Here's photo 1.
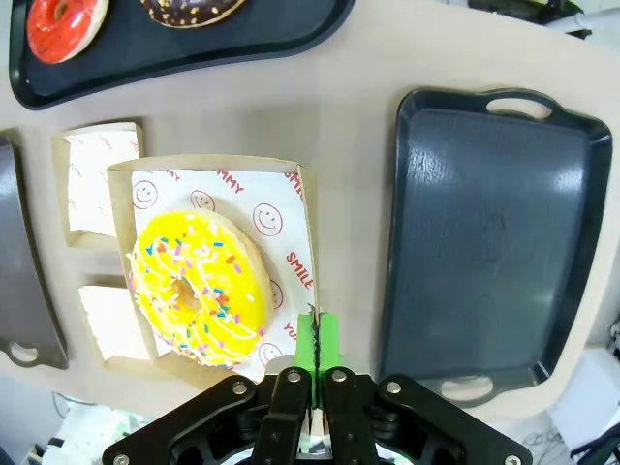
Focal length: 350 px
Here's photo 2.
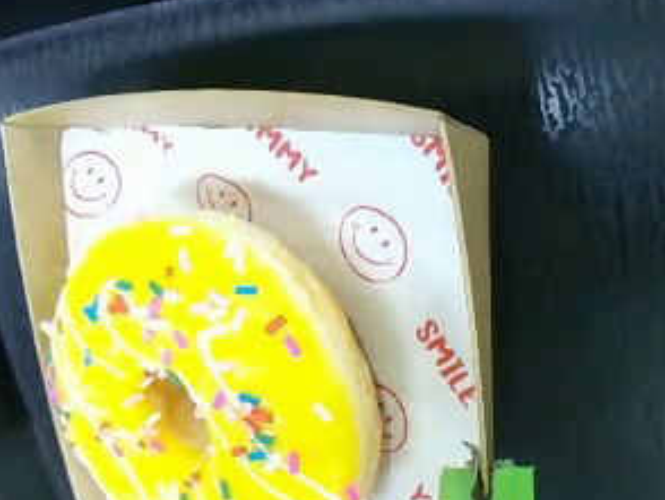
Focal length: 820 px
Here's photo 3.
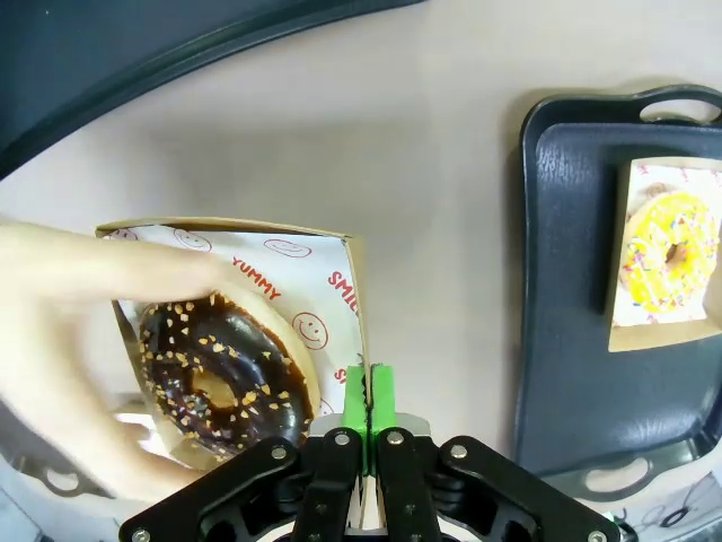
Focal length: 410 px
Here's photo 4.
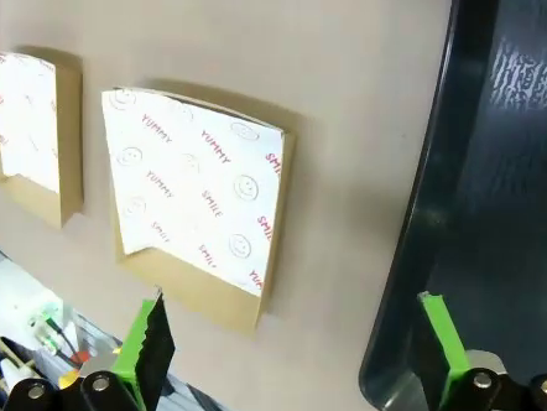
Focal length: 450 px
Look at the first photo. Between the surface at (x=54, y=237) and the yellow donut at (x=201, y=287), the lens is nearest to the yellow donut at (x=201, y=287).
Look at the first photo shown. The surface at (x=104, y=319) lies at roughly 41.6 centimeters from the camera.
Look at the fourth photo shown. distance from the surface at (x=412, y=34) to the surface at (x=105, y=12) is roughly 22.3 centimeters
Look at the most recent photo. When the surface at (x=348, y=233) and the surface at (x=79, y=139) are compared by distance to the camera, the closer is the surface at (x=348, y=233).
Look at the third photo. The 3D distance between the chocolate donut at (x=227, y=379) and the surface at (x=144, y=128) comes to 21.5 centimeters.
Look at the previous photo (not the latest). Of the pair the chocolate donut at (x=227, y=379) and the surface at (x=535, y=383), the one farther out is the surface at (x=535, y=383).
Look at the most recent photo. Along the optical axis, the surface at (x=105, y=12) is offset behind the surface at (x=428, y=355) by 18.4 centimeters.
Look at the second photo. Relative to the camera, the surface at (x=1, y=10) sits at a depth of 20.6 centimeters.
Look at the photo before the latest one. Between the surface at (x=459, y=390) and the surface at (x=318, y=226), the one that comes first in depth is the surface at (x=318, y=226).
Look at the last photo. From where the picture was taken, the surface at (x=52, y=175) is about 38.3 centimeters away.
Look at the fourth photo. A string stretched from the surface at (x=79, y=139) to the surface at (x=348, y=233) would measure 23.8 centimeters.
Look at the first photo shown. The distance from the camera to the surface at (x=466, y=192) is 35.9 centimeters.
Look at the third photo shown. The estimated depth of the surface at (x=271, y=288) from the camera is 14.2 centimeters.
